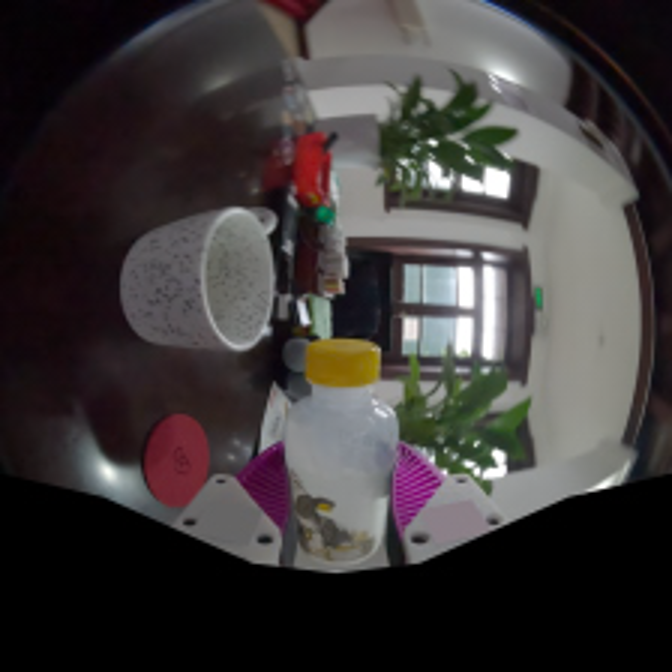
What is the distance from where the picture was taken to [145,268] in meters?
0.119

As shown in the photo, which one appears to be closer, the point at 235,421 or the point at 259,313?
the point at 259,313

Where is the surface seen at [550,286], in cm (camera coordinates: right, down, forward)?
(298.7, -68.0, 268.3)

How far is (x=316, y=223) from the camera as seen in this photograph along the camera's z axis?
0.491 m

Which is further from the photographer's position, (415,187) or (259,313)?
(415,187)

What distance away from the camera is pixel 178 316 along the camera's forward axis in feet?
0.399

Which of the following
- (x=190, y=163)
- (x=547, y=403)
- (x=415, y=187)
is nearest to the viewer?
(x=190, y=163)

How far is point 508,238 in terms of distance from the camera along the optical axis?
9.381ft

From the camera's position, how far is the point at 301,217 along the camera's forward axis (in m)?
0.468

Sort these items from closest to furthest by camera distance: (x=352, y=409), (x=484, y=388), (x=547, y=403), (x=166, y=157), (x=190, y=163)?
(x=352, y=409) → (x=166, y=157) → (x=190, y=163) → (x=484, y=388) → (x=547, y=403)

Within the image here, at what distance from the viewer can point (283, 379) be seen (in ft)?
1.454

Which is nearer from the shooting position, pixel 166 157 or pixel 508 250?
pixel 166 157

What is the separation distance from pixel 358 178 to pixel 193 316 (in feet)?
11.100

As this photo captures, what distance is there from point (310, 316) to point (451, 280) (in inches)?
136.56

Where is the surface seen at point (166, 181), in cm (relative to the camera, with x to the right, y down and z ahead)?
(-13.5, -12.2, 14.7)

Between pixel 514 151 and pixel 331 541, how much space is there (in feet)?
6.347

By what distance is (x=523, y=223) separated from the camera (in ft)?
8.853

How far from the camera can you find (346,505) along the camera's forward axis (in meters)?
0.104

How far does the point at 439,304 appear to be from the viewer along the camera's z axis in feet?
11.347

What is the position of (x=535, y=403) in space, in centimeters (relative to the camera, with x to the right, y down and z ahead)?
(285.5, 98.1, 285.0)

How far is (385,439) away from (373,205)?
3515 millimetres

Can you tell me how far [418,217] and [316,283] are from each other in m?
3.176

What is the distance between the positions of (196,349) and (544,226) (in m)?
4.271
